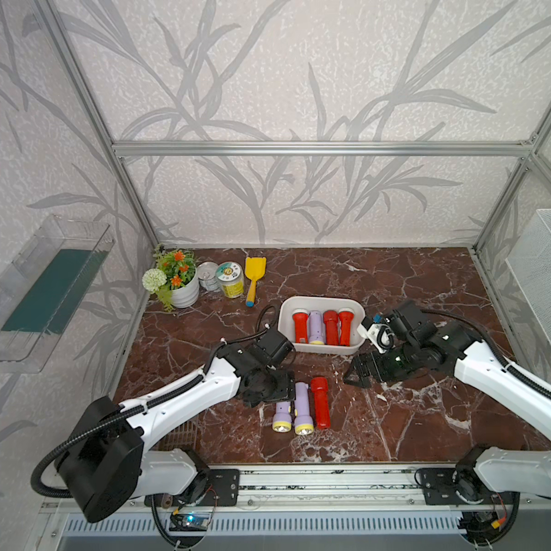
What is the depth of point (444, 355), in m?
0.551
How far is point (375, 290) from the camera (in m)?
1.119
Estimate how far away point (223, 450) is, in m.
0.808
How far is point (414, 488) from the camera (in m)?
0.765
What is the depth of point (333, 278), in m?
1.148
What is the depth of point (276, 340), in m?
0.666
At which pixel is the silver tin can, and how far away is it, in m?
(210, 278), 1.071 m
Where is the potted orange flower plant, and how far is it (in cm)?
(175, 279), 96.9 cm
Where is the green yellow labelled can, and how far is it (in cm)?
(230, 274), 104.4 cm
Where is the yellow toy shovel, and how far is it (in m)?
(255, 267), 1.161 m
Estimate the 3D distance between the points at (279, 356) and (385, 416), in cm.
36.7
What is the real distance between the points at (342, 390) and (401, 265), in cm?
51.2
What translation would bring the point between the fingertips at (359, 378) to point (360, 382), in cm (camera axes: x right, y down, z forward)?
-1.2, -1.7, -8.7
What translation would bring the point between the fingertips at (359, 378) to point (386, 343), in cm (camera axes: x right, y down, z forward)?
4.8, -9.1, -5.8
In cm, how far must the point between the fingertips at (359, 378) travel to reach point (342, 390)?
15.1
